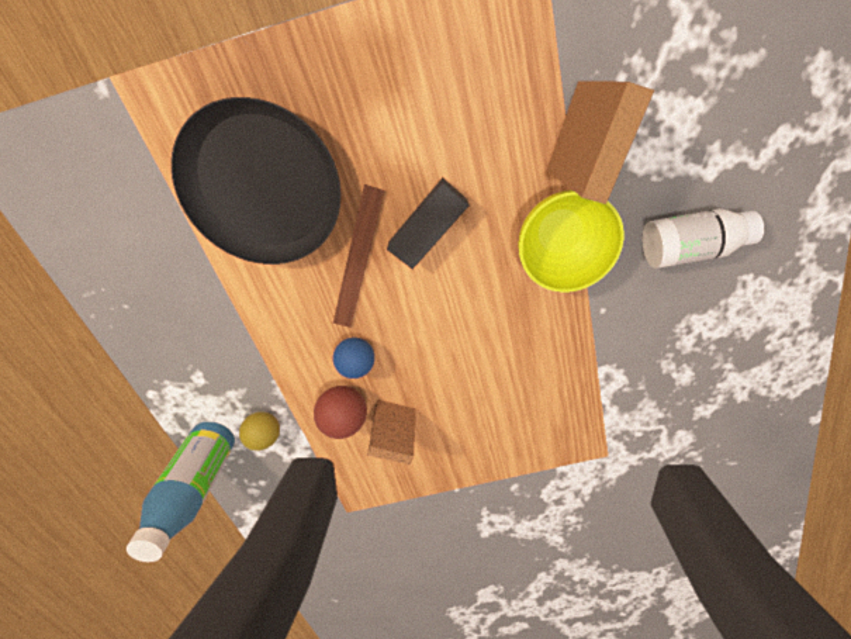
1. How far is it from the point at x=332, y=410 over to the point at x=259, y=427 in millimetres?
93
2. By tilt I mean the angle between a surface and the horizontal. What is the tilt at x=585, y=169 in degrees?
89
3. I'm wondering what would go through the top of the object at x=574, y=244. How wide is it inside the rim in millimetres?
87
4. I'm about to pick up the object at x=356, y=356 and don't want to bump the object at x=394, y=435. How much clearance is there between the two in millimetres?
51
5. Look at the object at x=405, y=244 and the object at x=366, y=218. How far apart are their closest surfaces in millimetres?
15
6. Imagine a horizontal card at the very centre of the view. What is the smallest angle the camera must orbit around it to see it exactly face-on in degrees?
28
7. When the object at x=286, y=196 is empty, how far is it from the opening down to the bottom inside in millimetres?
18
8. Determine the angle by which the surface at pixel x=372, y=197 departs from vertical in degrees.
90
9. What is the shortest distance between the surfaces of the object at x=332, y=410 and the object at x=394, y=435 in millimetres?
9
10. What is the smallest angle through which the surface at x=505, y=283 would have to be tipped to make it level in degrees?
0
